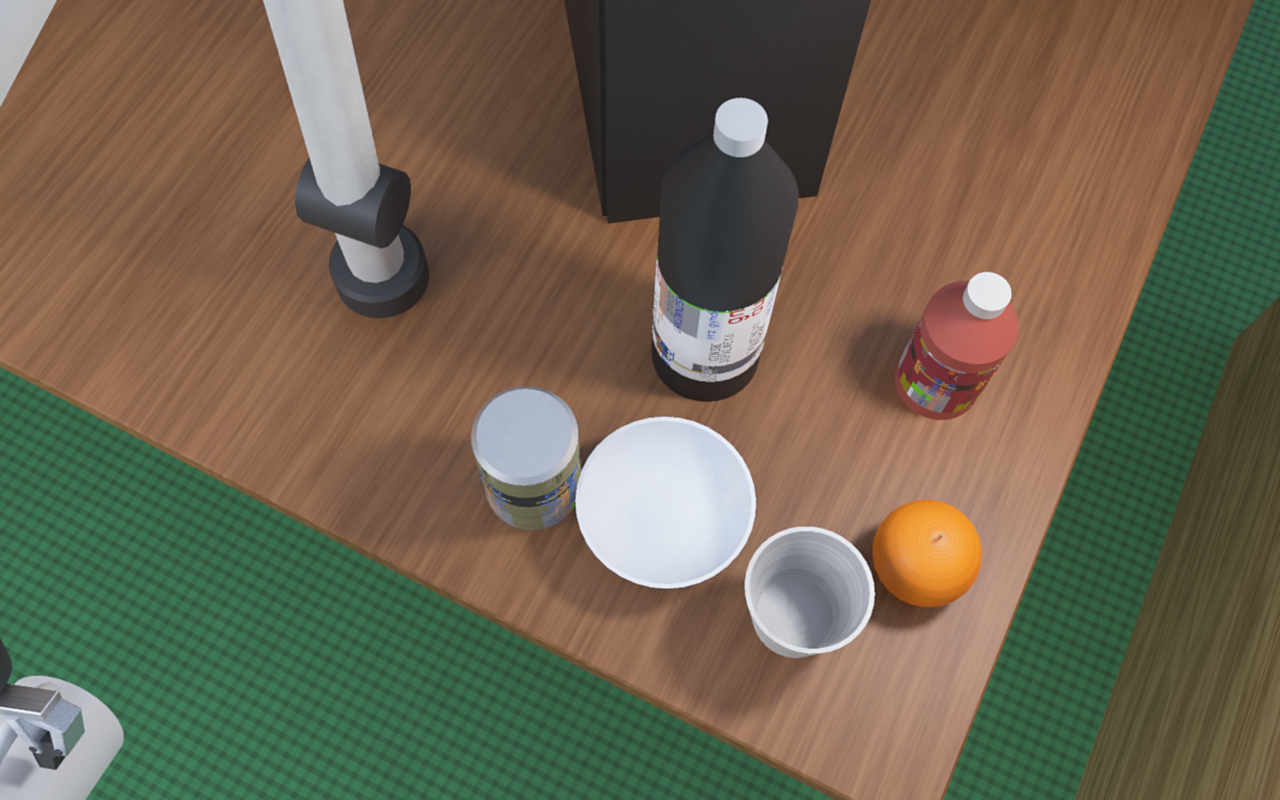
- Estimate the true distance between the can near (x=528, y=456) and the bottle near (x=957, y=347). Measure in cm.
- Roughly 31.5 cm.
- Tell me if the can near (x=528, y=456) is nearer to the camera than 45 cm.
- No.
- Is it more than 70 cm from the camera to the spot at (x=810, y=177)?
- Yes.
